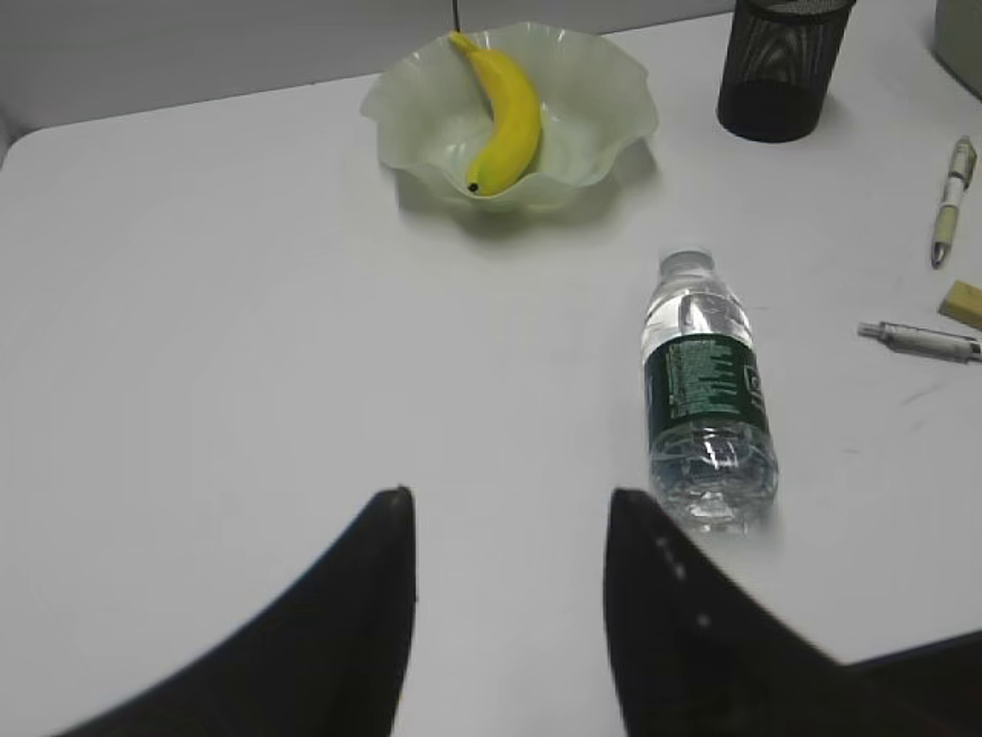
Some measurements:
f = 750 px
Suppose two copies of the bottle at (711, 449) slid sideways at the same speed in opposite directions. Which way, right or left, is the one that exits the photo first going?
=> right
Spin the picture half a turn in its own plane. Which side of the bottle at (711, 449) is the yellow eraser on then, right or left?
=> left
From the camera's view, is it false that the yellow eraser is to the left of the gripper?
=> yes
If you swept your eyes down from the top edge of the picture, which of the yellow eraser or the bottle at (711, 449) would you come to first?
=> the yellow eraser
